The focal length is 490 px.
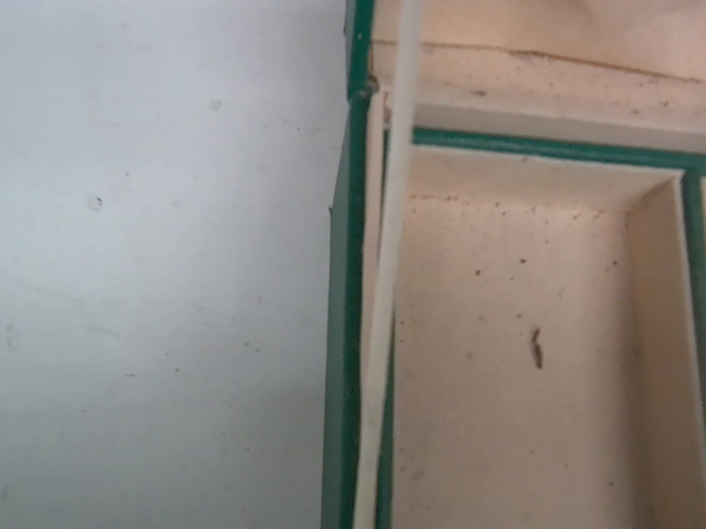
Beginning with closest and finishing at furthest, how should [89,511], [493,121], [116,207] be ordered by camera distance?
[493,121], [89,511], [116,207]

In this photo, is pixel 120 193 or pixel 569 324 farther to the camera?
pixel 120 193

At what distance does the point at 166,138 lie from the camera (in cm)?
15.5

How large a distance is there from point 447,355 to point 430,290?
1.5 cm

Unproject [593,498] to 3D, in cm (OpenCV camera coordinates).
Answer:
(5.3, 4.9, 10.3)

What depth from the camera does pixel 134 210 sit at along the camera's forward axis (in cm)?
14.7

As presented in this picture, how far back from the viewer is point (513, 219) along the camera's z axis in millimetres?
116

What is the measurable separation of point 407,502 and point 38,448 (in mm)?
97

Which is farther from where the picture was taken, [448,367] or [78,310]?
[78,310]

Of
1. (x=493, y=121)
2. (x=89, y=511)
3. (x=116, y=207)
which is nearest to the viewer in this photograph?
(x=493, y=121)

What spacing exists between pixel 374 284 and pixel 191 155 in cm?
9.2

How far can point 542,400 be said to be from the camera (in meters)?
0.108

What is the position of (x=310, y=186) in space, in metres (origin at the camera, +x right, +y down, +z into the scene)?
(-0.013, -0.022, 0.155)

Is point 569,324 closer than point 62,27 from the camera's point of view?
Yes

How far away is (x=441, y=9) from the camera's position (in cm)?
9.6

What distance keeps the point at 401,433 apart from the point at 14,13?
166 mm

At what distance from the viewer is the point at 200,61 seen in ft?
0.536

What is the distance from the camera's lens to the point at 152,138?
0.506ft

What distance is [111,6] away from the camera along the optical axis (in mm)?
166

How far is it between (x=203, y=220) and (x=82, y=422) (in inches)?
2.42

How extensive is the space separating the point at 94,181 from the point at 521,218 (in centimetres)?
12.0

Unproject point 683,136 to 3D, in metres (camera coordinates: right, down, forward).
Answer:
(0.068, -0.024, 0.102)

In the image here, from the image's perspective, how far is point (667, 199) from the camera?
0.344 feet
